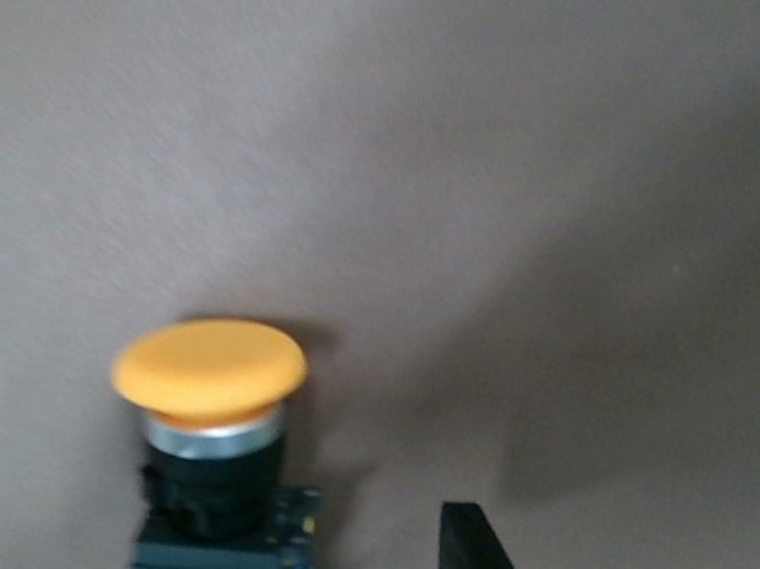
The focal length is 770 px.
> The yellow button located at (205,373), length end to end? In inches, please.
Roughly 1.5in.
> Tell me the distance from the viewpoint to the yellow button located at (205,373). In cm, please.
Roughly 14.9cm.
